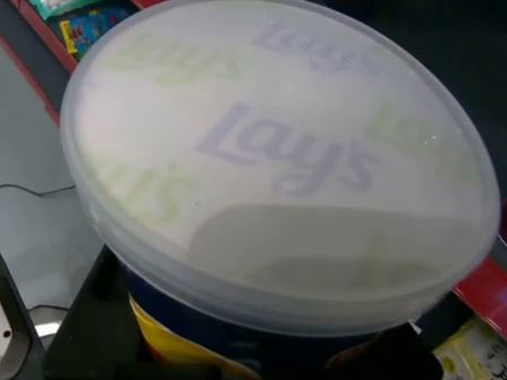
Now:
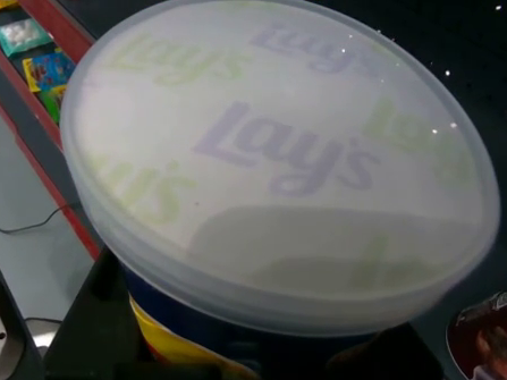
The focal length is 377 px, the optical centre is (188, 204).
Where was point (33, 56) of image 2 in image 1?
[70, 18]
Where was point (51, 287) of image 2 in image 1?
[82, 246]
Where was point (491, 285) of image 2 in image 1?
out of view
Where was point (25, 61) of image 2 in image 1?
[62, 24]
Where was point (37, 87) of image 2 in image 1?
[75, 48]
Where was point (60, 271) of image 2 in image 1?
[90, 231]
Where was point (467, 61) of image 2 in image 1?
out of view
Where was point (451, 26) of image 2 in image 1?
out of view
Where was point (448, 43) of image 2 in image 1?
out of view
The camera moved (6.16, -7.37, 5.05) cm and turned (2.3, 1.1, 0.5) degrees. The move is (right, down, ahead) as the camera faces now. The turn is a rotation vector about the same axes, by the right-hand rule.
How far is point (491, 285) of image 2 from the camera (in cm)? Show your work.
Match in image 1: out of view, so can't triangulate
Estimated depth ≈ 30.1 cm
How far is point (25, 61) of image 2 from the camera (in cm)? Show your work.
Match in image 1: (62, 24)
Lens distortion: small
Corrected for the turn = (62, 24) rotated by (-2.3, -1.1, -0.5) degrees = (55, 42)
Shift in x = 55 − 25 = 30 px
Pixels from centre = 55 − 188 = -133 px
Depth = (focal length × move right − pixels from centre × move ahead) ÷ shift = (377 × 6.16 − (-133) × 5.05) ÷ 30 = (2322.32 − (-671.65)) ÷ 30 = 2993.97 ÷ 30 = 99.8 cm
